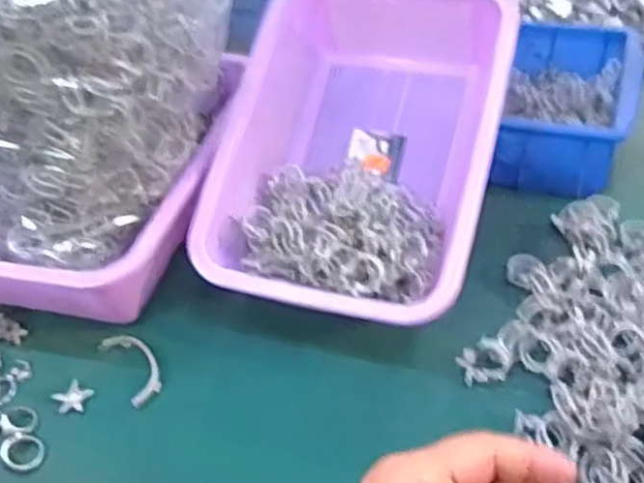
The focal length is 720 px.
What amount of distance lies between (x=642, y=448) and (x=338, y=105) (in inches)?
13.61

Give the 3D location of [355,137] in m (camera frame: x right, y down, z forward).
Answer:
(0.028, -0.084, 0.589)

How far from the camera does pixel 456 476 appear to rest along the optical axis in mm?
287

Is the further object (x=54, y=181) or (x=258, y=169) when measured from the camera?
(x=258, y=169)

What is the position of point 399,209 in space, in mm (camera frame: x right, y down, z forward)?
(55, -23, 514)

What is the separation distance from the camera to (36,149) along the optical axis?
0.481m

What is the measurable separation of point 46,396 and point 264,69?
28.5 centimetres

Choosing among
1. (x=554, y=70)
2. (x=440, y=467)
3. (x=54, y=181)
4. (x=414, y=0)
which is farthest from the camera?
(x=554, y=70)

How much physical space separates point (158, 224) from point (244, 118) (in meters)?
0.105

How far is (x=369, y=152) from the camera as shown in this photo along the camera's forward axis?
1.900 ft

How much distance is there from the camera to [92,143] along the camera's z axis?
471mm

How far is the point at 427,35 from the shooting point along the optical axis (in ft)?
1.880

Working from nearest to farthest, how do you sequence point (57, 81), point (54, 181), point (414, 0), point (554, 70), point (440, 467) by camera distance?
point (440, 467) < point (57, 81) < point (54, 181) < point (414, 0) < point (554, 70)

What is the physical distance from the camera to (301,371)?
504mm

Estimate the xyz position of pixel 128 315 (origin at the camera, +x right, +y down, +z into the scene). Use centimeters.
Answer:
(-13.8, 5.2, 51.5)

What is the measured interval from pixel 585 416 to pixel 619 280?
120mm

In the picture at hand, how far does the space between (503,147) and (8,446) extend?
17.00 inches

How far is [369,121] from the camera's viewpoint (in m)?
0.594

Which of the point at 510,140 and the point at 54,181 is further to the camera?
the point at 510,140

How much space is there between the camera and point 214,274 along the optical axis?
499 millimetres

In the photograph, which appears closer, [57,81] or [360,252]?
[57,81]

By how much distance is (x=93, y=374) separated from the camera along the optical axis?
502 millimetres

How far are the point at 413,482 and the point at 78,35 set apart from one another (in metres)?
0.314
